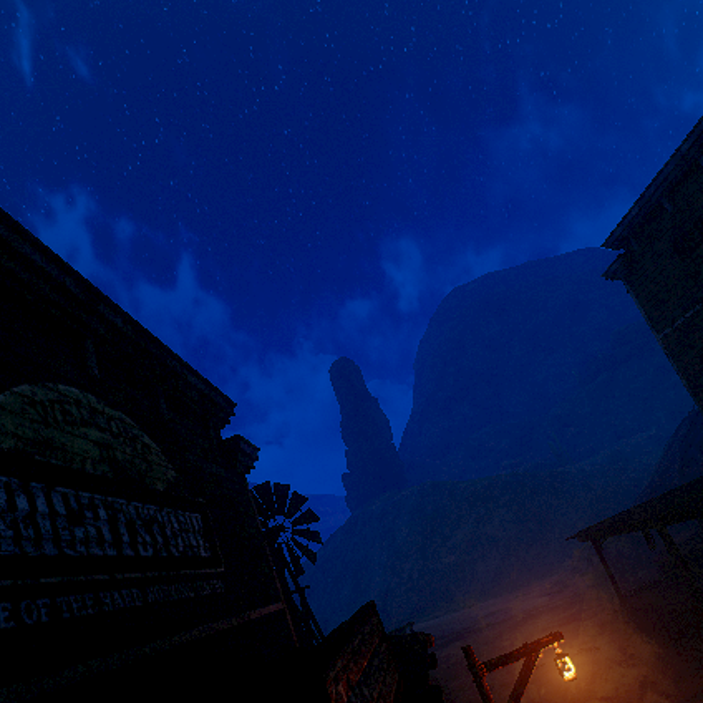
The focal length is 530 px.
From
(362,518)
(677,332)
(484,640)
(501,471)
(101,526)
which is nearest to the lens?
(101,526)

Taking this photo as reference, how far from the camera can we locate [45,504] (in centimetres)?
418

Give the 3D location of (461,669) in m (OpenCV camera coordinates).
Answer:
(4.82, 13.88, 21.52)

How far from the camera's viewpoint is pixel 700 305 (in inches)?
663

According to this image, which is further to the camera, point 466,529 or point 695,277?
point 466,529

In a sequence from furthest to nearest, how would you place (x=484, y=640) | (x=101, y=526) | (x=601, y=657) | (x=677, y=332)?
(x=484, y=640), (x=677, y=332), (x=601, y=657), (x=101, y=526)

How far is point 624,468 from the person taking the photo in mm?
56340

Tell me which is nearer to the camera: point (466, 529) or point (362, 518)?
point (466, 529)

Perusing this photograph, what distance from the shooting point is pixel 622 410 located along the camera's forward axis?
72506 mm

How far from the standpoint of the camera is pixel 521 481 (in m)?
54.7

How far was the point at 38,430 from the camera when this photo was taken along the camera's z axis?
455 centimetres

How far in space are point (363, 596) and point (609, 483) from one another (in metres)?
29.8

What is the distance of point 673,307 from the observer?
58.7 ft

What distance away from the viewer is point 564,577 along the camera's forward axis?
116 feet

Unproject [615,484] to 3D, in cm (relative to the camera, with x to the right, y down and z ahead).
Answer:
(2681, 1381, 5239)

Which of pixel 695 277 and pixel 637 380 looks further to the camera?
pixel 637 380

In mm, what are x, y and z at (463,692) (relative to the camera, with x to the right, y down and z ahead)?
(4140, 12584, 18088)

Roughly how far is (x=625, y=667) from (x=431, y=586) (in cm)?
3706

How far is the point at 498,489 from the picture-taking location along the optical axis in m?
53.2

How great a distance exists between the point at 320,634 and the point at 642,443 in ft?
200

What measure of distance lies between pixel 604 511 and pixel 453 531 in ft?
46.7

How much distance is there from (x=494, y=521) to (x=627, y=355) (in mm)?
42780

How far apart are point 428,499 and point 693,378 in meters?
46.5
